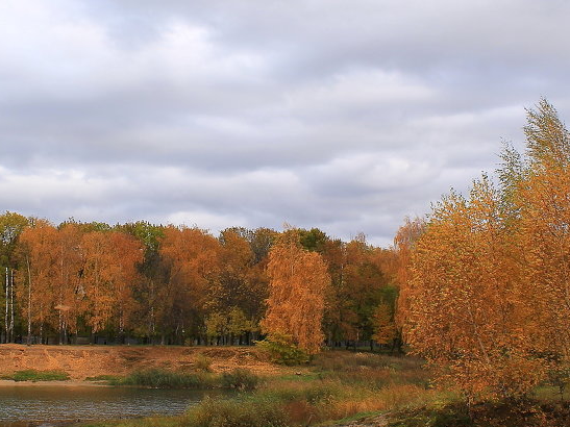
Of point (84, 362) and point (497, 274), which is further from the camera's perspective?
point (84, 362)

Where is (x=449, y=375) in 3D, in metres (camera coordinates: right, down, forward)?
(5.74, 5.68, 30.43)

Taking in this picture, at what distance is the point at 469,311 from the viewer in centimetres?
2979

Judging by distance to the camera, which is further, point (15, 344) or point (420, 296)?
point (15, 344)

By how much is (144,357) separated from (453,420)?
46.7 m

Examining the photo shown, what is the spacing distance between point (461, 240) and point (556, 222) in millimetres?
3217

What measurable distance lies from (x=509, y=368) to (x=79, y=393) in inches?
1380

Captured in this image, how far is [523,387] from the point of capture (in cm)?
3013

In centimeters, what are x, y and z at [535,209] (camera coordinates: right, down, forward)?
(855, -13, 2993)

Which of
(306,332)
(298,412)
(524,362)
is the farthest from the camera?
(306,332)

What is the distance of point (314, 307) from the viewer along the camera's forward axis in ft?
221

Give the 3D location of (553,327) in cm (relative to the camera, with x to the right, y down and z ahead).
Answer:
(929, 396, 3032)

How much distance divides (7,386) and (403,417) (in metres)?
36.2

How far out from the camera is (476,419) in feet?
102

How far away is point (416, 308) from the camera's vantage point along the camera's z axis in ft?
102

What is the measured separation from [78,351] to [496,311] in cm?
5016

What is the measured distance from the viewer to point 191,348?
7669cm

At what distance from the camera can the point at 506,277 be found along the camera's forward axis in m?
31.0

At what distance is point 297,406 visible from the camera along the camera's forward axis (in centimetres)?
3876

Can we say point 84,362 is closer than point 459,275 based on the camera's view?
No

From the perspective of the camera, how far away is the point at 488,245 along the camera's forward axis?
30.7m

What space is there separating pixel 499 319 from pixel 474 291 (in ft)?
4.43

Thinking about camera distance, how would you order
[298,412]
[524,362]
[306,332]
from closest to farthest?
1. [524,362]
2. [298,412]
3. [306,332]
